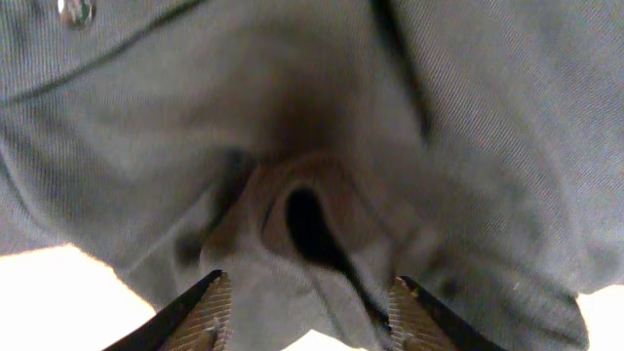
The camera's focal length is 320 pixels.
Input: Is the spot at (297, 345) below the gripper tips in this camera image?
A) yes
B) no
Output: A) yes
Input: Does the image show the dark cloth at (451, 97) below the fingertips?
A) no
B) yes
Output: A) no
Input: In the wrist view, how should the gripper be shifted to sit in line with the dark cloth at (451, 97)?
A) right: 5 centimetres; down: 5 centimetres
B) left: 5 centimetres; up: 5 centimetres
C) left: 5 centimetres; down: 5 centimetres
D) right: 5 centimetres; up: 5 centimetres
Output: D) right: 5 centimetres; up: 5 centimetres
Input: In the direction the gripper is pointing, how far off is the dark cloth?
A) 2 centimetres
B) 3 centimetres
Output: B) 3 centimetres
